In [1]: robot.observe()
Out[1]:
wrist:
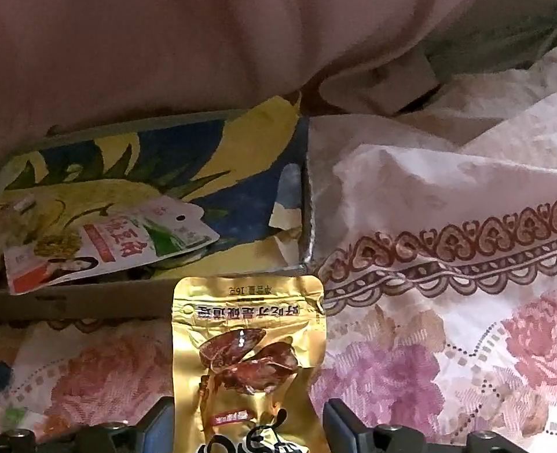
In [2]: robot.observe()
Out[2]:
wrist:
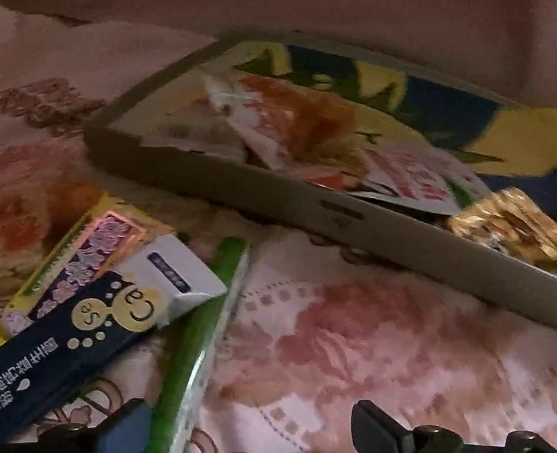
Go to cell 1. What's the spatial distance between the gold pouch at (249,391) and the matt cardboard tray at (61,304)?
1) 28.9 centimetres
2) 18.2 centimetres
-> 2
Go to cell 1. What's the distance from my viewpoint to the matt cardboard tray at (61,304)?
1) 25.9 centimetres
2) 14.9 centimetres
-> 1
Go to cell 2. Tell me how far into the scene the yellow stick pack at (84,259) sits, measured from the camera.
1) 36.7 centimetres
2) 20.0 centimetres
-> 2
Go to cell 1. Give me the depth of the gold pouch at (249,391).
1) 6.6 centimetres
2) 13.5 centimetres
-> 2
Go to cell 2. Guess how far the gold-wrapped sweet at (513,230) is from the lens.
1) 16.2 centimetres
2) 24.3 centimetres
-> 2
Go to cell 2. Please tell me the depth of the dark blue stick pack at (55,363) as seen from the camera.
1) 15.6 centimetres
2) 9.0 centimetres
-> 1
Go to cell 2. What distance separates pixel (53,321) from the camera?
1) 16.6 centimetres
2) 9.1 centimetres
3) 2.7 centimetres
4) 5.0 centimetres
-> 1
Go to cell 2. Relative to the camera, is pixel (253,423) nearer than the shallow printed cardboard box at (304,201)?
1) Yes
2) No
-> 1
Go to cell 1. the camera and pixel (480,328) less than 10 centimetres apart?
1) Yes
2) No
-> 2
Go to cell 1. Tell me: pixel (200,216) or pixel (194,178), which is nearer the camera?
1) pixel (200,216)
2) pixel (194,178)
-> 1
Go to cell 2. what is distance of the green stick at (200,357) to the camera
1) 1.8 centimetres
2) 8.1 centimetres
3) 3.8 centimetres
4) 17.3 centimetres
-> 4
